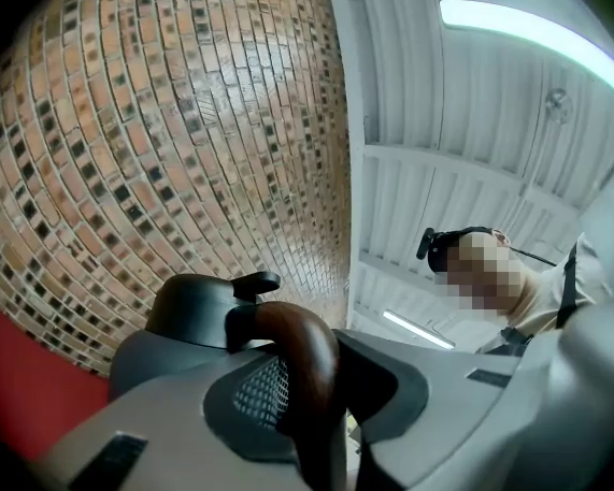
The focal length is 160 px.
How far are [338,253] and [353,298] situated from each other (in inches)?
66.85

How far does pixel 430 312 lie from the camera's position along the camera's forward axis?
2175 mm

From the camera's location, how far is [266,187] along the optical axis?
0.739m

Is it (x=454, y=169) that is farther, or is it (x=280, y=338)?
(x=454, y=169)

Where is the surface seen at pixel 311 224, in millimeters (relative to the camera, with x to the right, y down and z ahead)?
(29, -149, 1110)

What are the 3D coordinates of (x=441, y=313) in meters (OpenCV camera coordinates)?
(2.142, 1.083, 2.012)

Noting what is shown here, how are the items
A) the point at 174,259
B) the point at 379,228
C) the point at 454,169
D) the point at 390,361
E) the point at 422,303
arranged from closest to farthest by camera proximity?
the point at 390,361
the point at 174,259
the point at 454,169
the point at 379,228
the point at 422,303

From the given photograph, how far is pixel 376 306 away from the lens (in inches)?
125.08

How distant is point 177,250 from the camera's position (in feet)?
1.751

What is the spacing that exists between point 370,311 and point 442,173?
10.457 ft

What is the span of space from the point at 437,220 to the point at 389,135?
38.35 inches

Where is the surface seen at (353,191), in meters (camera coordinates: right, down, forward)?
(0.418, -0.491, 1.401)

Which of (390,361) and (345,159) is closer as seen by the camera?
(390,361)

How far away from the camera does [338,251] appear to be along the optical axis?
1.608 metres

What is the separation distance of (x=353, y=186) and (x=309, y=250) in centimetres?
70.6

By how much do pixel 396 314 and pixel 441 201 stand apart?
5.947 ft

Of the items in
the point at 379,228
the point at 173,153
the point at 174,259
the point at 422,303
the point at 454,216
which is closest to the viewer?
the point at 173,153

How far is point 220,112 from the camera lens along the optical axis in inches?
17.90

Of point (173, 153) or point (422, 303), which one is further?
point (422, 303)

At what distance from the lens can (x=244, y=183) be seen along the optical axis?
0.651 metres

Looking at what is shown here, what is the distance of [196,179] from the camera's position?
19.73 inches

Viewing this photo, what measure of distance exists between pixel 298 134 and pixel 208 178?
0.505 m

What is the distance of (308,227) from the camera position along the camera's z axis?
3.592ft
